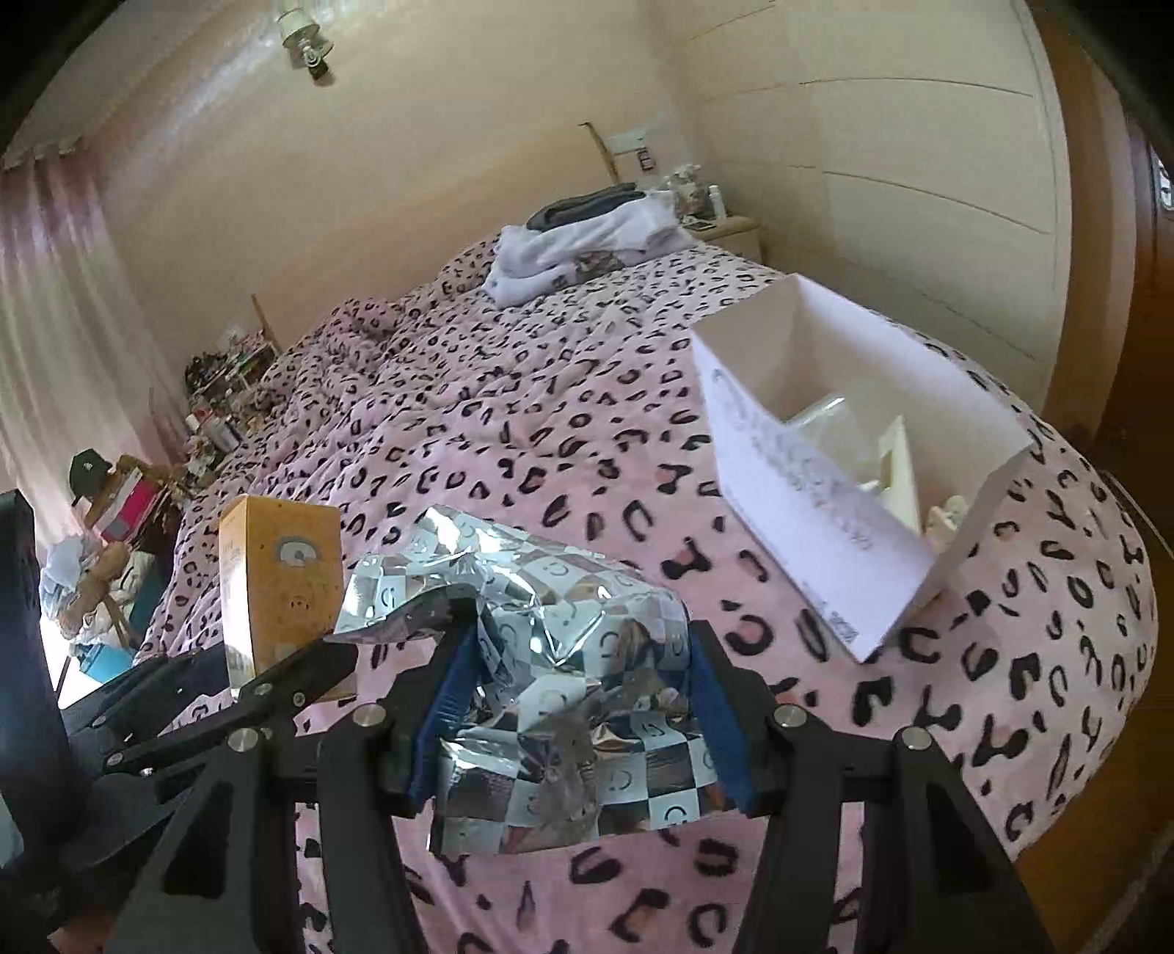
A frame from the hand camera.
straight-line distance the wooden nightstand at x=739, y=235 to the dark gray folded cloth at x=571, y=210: 89.6cm
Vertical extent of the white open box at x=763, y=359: 17.6cm
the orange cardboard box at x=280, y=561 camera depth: 14.3cm
